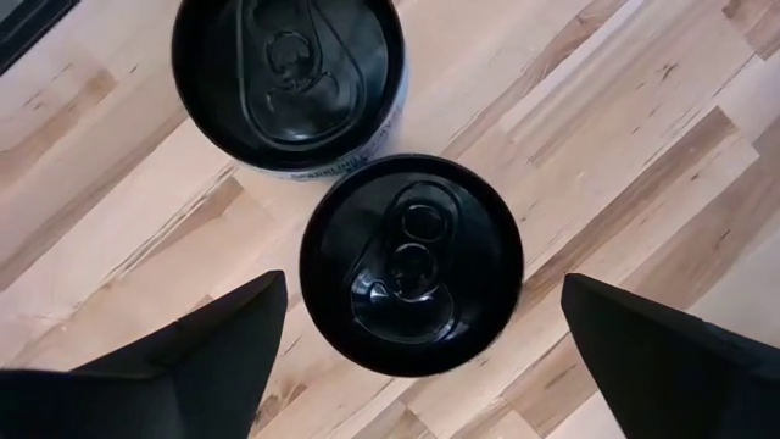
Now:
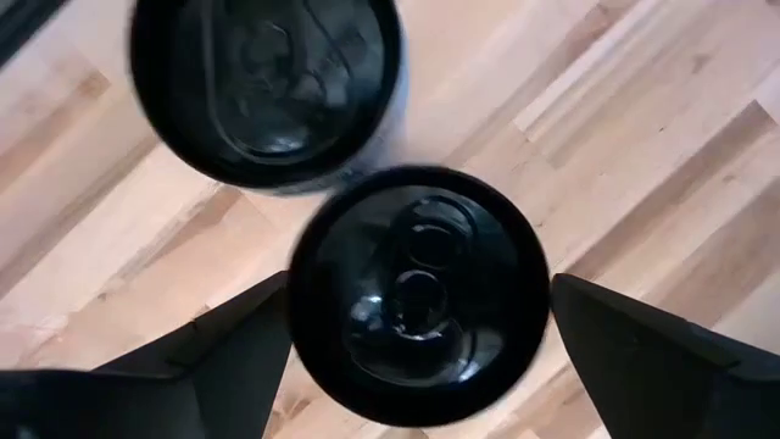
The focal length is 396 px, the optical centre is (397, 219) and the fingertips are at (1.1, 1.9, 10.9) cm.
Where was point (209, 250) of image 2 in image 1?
[211, 241]
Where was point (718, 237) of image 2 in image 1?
[686, 230]
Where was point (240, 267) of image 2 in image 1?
[242, 258]
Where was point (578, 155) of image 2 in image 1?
[558, 155]
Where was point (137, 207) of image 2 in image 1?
[142, 200]
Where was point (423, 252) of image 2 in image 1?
[416, 228]
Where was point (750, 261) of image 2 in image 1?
[715, 252]
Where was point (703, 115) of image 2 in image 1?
[672, 118]
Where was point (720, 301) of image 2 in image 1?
[691, 288]
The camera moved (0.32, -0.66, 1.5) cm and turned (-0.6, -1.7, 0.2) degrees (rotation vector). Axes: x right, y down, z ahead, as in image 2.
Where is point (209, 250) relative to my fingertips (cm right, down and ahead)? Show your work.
In image 1: (211, 241)
Lens distortion: small
Without the rotation = (211, 241) rotated by (0.6, 1.7, -0.2) degrees = (225, 237)
Parallax in x = 225 - 209 = 16 px
Pixels from centre = 225 - 397 = -172 px
Depth = (focal length * move right - pixels from centre * move ahead) / parallax = (396 * 0.32 - (-172) * 1.5) / 16 = (126.72 - (-258)) / 16 = 384.72 / 16 = 24.0 cm
Right of the camera ≈ -11.6 cm
Down from the camera ≈ 1.9 cm
Offset = (right, down, depth) - fingertips = (-11.6, 1.9, 24.0) - (1.1, 1.9, 10.9) = (-12.7, 0.0, 13.1) cm
Between the fingers? no
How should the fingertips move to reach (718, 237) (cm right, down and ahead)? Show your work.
In image 1: (686, 230)
Lens distortion: small
Without the rotation = (686, 230) rotated by (0.6, 1.7, -0.2) degrees = (704, 225)
Parallax in x = 704 - 718 = -14 px
Pixels from centre = 704 - 397 = 307 px
Depth = (focal length * move right - pixels from centre * move ahead) / parallax = (396 * 0.32 - 307 * 1.5) / (-14) = (126.72 - 460.5) / (-14) = -333.78 / (-14) = 23.8 cm
Right of the camera ≈ 19.5 cm
Down from the camera ≈ 1.1 cm
Offset = (right, down, depth) - fingertips = (19.5, 1.1, 23.8) - (1.1, 1.9, 10.9) = (18.4, -0.8, 12.9) cm
Between the fingers? no
